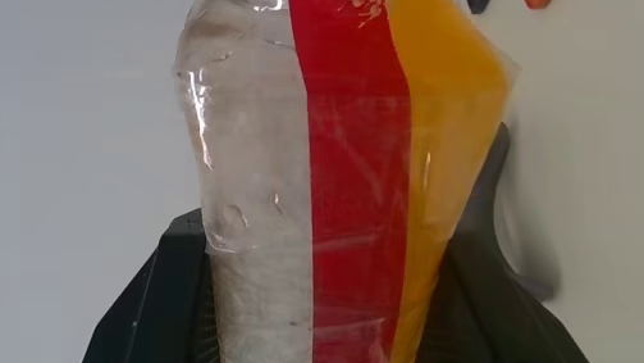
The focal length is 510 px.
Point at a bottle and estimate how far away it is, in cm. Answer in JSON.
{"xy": [341, 92], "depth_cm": 6.0}
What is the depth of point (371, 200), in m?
0.07
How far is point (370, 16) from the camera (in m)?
0.06
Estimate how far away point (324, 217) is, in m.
0.07
